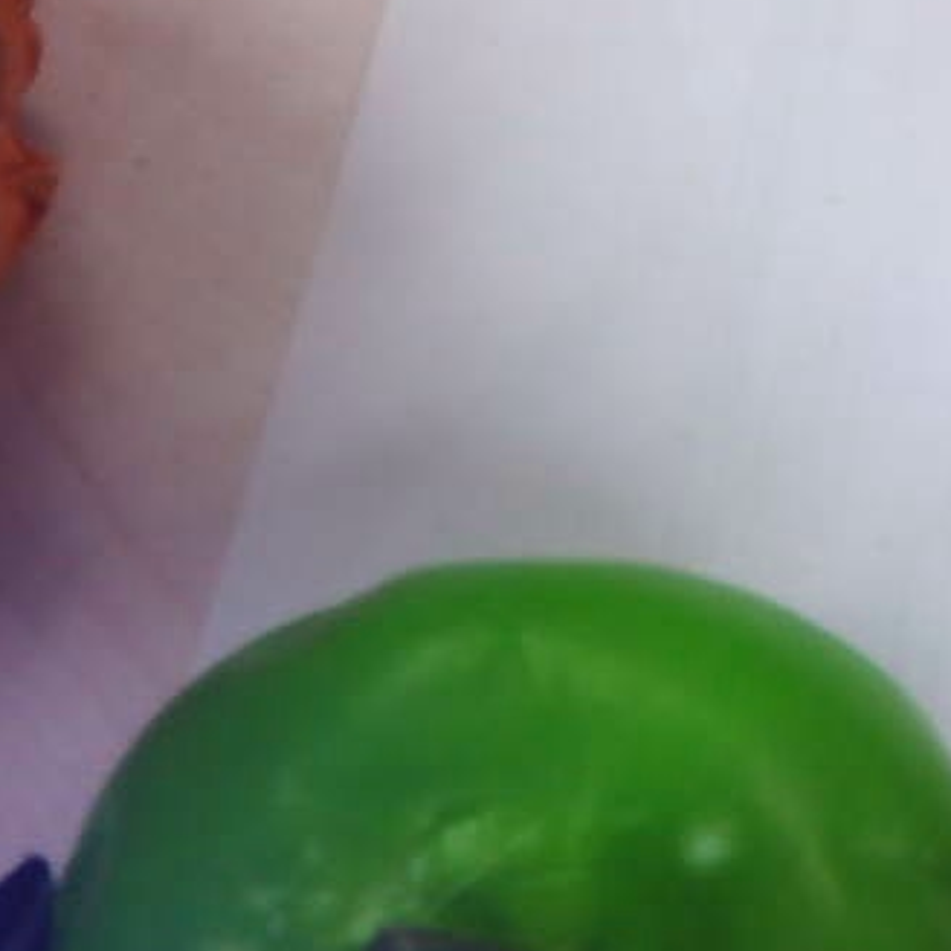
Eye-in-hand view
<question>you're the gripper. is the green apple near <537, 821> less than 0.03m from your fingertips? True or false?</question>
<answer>true</answer>
